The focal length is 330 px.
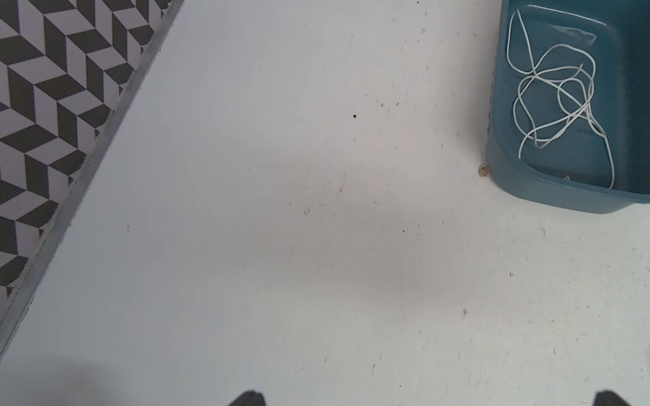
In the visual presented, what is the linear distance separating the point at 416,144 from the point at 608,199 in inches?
6.64

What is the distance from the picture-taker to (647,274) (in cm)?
23.3

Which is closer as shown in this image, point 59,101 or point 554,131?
point 554,131

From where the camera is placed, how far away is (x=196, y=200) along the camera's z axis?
32.3cm

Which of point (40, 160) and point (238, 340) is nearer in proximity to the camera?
point (238, 340)

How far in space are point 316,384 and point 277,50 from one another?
297 mm

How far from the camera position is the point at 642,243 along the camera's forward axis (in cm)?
24.2

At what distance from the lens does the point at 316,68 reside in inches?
13.97

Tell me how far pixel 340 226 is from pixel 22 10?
0.943 ft

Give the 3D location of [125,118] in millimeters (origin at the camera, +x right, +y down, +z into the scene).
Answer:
(-170, -70, 366)

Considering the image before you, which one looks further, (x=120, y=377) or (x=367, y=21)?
(x=367, y=21)

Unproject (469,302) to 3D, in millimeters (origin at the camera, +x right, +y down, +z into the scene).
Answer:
(120, 78, 255)

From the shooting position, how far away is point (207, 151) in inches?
13.34

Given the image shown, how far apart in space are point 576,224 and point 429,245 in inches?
5.57

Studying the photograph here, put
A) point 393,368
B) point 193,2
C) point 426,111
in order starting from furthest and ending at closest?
point 193,2
point 426,111
point 393,368

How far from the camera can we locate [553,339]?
233 millimetres

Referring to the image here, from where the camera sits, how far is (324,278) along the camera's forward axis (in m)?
0.281

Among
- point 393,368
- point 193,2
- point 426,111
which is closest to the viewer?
point 393,368

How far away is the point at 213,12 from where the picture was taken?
15.66 inches

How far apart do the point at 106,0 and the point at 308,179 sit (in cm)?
24.8

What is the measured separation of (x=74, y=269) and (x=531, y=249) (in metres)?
0.369

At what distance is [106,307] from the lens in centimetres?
30.1

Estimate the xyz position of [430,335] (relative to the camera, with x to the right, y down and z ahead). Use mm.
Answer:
(84, 100, 252)
